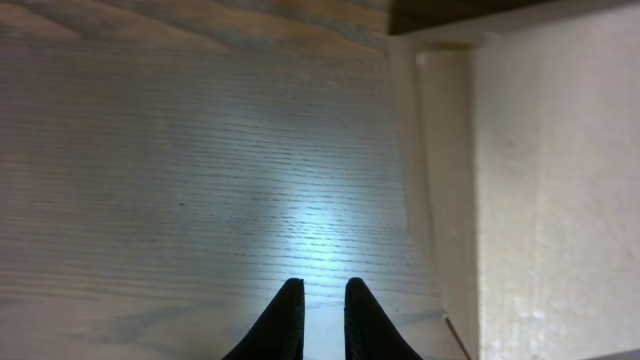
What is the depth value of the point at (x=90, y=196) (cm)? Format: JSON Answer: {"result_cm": 20.0}
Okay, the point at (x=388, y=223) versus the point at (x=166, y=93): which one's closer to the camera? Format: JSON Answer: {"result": "point at (x=166, y=93)"}
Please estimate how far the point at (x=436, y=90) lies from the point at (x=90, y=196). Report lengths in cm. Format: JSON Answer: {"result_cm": 22.0}
